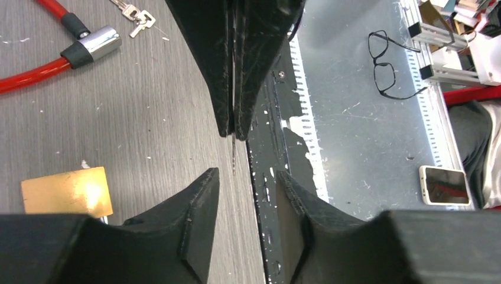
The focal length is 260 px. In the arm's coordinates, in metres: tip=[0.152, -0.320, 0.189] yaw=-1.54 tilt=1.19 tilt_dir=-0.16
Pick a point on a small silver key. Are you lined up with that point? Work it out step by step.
Small silver key: at (146, 20)
Going straight down, the gripper lands at: (182, 194)
Offset right in the picture ≈ -0.064 m
Offset up in the picture ≈ 0.216 m
Picture right, in the arm's axes = (cos(yaw), sin(yaw)) = (cos(-1.54), sin(-1.54)) = (0.031, -1.000)
Picture up, in the arm's axes = (-sin(yaw), cos(yaw)) = (1.000, 0.031)
Move = offset right × picture right + offset up × picture up = -0.064 × (0.031, -1.000) + 0.216 × (1.000, 0.031) = (0.214, 0.071) m
Target = tip + move = (0.152, -0.320) + (0.214, 0.071) = (0.366, -0.249) m
Distance to move = √(0.214² + 0.071²) = 0.225 m
Lined up (within 0.02 m)? 0.225 ≥ 0.02, so no
